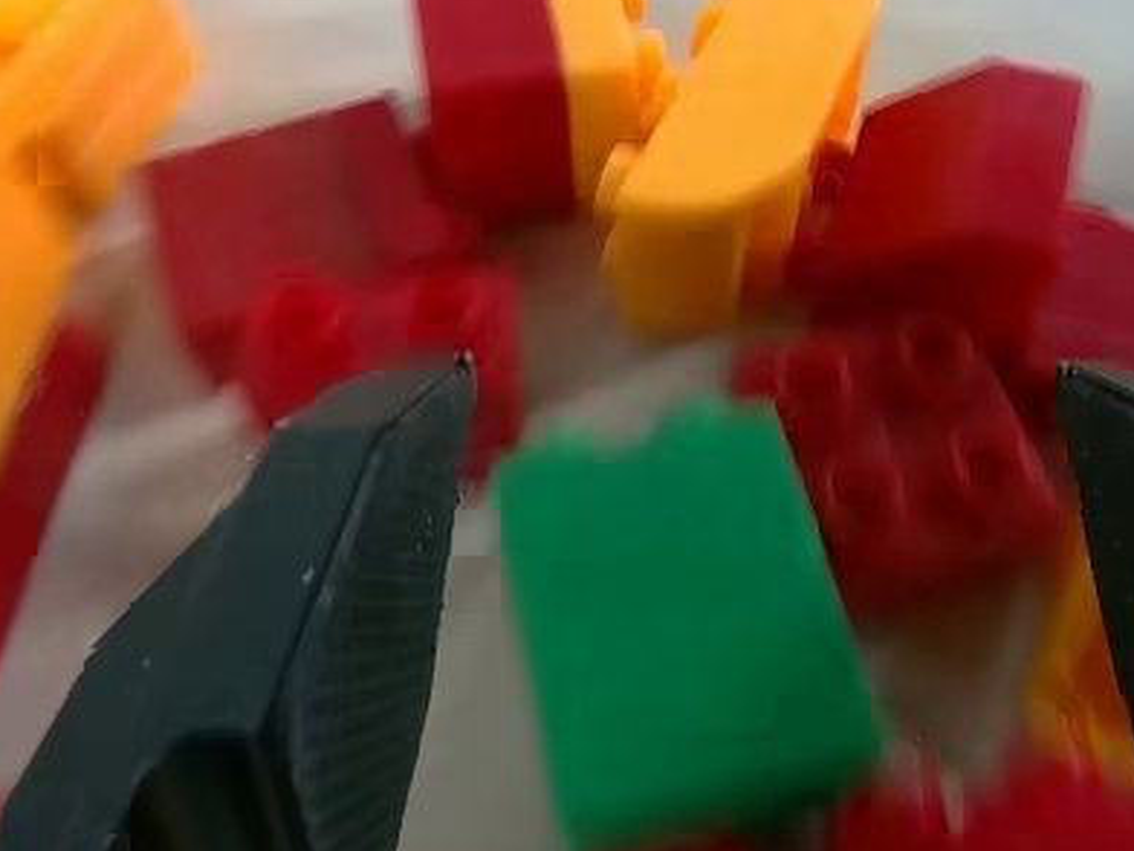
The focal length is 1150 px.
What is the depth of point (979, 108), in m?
0.145
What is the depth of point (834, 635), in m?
0.111
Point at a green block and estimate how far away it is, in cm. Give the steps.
Position in the image: (681, 626)
Edges: (641, 435), (732, 827)
Span in the image = sqrt((732 - 641)**2 + (827 - 435)**2) = 402 px
Real span ~ 4.1 cm
Depth = focal length * real span / span in the image = 1150 * 4.1 / 402 = 11.7 cm
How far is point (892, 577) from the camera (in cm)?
12.4
